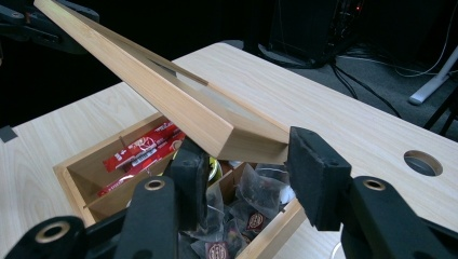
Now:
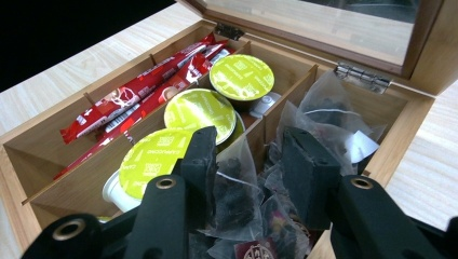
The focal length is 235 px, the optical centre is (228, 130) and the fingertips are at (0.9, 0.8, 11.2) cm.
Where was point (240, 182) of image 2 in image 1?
[213, 209]
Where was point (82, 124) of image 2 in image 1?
[119, 160]
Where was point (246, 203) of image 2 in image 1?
[216, 221]
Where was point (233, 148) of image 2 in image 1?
[213, 187]
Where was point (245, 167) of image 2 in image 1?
[218, 200]
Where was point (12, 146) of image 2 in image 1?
[70, 168]
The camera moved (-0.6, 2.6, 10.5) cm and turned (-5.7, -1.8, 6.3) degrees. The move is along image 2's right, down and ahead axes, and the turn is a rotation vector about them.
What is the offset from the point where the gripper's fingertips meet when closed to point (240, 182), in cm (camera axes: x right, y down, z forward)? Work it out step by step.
Same point in image 1: (213, 209)
Lens distortion: small
Without the rotation = (213, 209) rotated by (5.7, 1.8, -6.3) degrees = (228, 184)
Disparity in x = 228 - 240 = -12 px
Pixels from centre = 228 - 228 = 0 px
Depth = (focal length × move right - pixels from centre × move ahead) / disparity = (235 × (-0.6) - 0 × 10.5) / (-12) = (-141 - 0) / (-12) = -141 / (-12) = 11.8 cm
Right of the camera = (x - centre x) × depth / focal length = (240 - 228) × 11.8 / 235 = 0.6 cm
Down from the camera = (y - centre y) × depth / focal length = (182 - 130) × 11.8 / 235 = 2.6 cm
From the fingertips = (right, down, depth) - fingertips = (0.6, 2.6, 11.8) - (0.9, 0.8, 11.2) = (-0.3, 1.8, 0.6) cm
Between the fingers? no
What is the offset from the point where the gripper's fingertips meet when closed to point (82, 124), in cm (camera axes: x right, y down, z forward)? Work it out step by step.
Same point in image 1: (119, 160)
Lens distortion: small
Without the rotation = (119, 160) rotated by (5.7, 1.8, -6.3) degrees = (131, 147)
Disparity in x = 131 - 82 = 49 px
Pixels from centre = 131 - 228 = -97 px
Depth = (focal length × move right - pixels from centre × move ahead) / disparity = (235 × (-0.6) - (-97) × 10.5) / 49 = (-141 - (-1018.5)) / 49 = 877.5 / 49 = 17.9 cm
Right of the camera = (x - centre x) × depth / focal length = (82 - 228) × 17.9 / 235 = -11.1 cm
Down from the camera = (y - centre y) × depth / focal length = (124 - 130) × 17.9 / 235 = -0.5 cm
From the fingertips = (right, down, depth) - fingertips = (-11.1, -0.5, 17.9) - (0.9, 0.8, 11.2) = (-12.0, -1.3, 6.7) cm
Between the fingers? no
